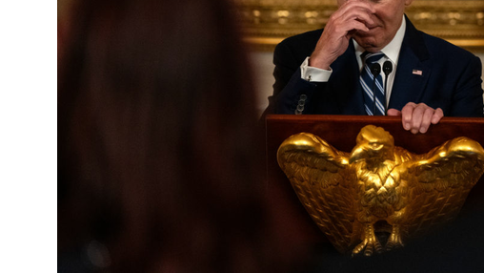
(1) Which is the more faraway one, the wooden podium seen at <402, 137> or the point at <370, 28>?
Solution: the point at <370, 28>
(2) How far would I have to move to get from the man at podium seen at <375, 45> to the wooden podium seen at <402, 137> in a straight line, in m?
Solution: roughly 0.717 metres
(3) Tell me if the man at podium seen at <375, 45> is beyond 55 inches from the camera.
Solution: yes
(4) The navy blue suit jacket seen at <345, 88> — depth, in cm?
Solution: roughly 327.2 centimetres
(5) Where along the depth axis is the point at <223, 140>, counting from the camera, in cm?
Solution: roughly 191.2 centimetres
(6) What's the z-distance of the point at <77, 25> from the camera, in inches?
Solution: roughly 74.8 inches
